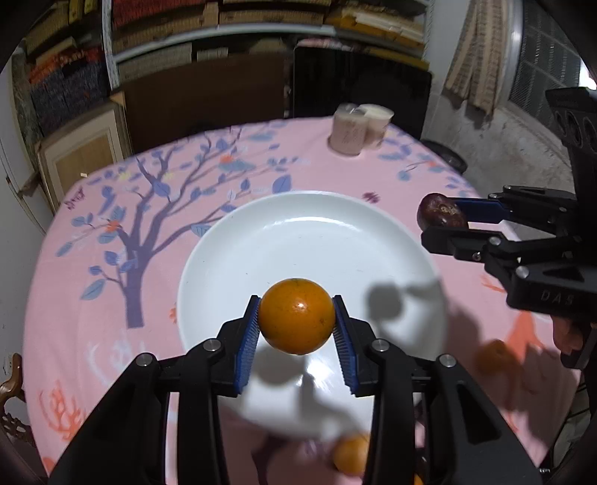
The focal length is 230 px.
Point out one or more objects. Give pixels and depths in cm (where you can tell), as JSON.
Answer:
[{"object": "pink bench", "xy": [93, 336]}, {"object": "white plate", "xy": [310, 261], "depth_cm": 24.8}]

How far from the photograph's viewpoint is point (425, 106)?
124.1cm

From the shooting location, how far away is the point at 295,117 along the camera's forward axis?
3.598ft

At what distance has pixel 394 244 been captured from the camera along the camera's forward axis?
252 mm

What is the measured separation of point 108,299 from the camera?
0.201 metres

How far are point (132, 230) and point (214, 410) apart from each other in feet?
1.012

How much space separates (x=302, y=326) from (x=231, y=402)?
9.9cm

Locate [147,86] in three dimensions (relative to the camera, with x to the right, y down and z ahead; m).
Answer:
(-0.706, -0.768, 0.730)

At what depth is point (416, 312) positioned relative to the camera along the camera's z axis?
20.7 cm

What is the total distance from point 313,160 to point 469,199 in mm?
303

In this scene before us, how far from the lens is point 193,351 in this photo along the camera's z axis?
2.84 inches

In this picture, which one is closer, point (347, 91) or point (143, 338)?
point (143, 338)

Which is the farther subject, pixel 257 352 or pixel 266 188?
pixel 266 188

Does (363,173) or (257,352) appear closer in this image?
(257,352)

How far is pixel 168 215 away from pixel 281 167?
0.199m

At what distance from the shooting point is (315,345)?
100 millimetres

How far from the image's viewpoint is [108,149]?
2.568 ft

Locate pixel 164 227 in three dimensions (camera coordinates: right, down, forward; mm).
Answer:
(-175, -26, 274)
